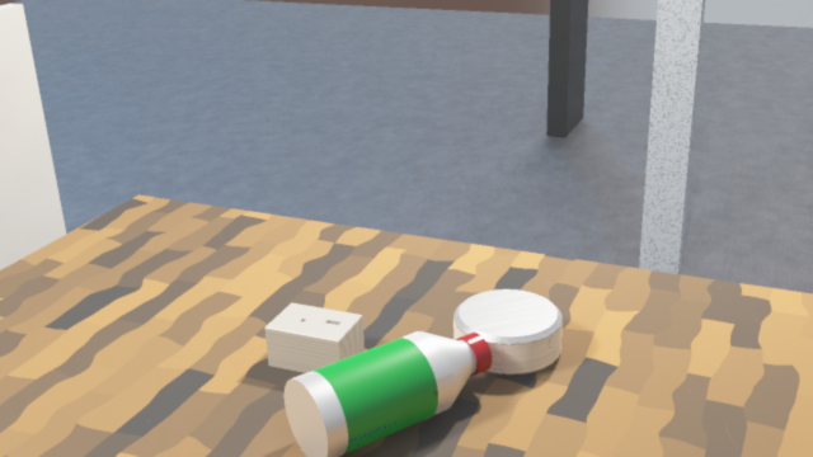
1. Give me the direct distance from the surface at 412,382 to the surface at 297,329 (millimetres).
131
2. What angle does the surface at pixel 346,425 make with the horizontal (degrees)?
78
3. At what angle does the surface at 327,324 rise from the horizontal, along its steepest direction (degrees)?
3
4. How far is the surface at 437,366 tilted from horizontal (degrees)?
50
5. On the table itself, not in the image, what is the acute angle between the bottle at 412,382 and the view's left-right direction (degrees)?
35
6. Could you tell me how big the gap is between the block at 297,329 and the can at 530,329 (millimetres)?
72
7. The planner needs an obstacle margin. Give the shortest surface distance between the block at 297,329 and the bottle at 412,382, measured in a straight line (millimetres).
40
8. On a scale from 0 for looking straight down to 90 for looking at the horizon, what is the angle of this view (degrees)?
67
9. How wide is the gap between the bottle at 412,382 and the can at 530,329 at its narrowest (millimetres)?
8
